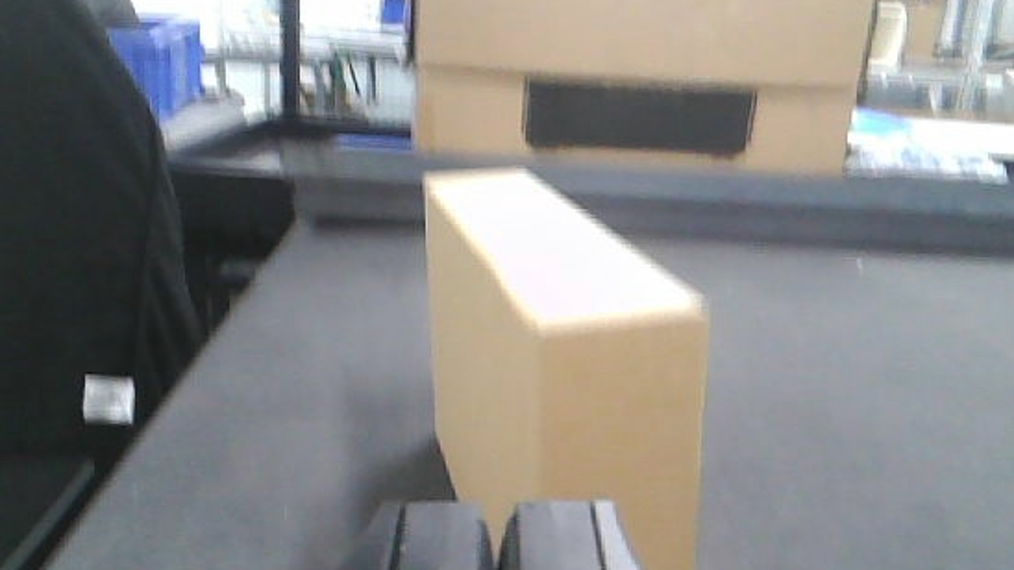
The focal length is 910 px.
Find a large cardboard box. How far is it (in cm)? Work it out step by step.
Location: (605, 54)
Edges: (415, 40), (863, 66)
Size in pixels = sqrt((863 - 415)^2 + (66 - 40)^2) = 449 px
Physical size: about 46.2 cm
Distance = focal length * physical size / size in pixels = 910 * 46.2 / 449 = 93.6 cm
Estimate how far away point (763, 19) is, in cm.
92.0
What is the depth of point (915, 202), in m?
0.954
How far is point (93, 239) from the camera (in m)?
0.760
